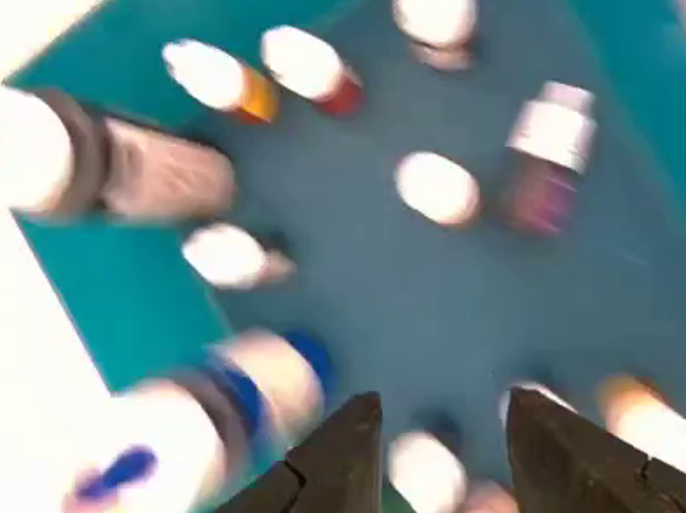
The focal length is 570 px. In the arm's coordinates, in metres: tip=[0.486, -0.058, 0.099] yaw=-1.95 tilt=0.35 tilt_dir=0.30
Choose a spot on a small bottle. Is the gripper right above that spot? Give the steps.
Small bottle: at (306, 65)
Where the gripper would land: (478, 337)
Error right in the image ≈ -0.052 m
Error up in the image ≈ 0.090 m
Image right, in the arm's axes = (cos(yaw), sin(yaw)) = (cos(-1.95), sin(-1.95)) = (-0.370, -0.929)
Image up, in the arm's axes = (-sin(yaw), cos(yaw)) = (0.929, -0.370)
Move = error right × image right + error up × image up = -0.052 × (-0.370, -0.929) + 0.090 × (0.929, -0.370) = (0.103, 0.015) m
Goal = tip + move = (0.486, -0.058) + (0.103, 0.015) = (0.589, -0.043) m
Distance to move = √(0.103² + 0.015²) = 0.104 m
Lined up (within 0.02 m)? 0.104 ≥ 0.02, so no
